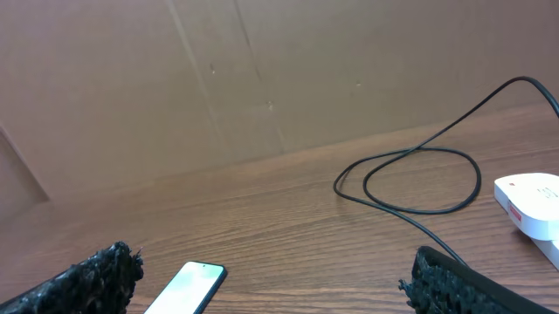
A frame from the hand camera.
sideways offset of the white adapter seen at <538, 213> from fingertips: Right by 228mm
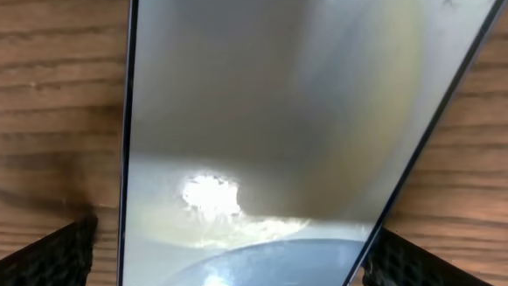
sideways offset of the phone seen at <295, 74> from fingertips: Right by 18mm
